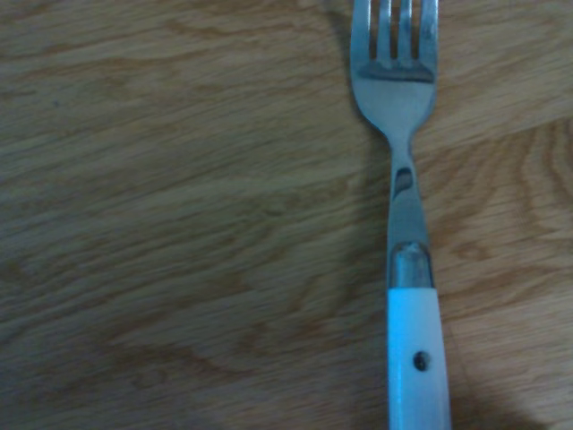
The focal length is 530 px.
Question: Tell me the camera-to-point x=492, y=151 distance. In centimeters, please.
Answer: 17.6 cm

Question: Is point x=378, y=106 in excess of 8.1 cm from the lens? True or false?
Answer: true

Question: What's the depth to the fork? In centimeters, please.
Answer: 16.6 cm

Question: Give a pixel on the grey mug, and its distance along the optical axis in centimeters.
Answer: I can't spot any grey mug.

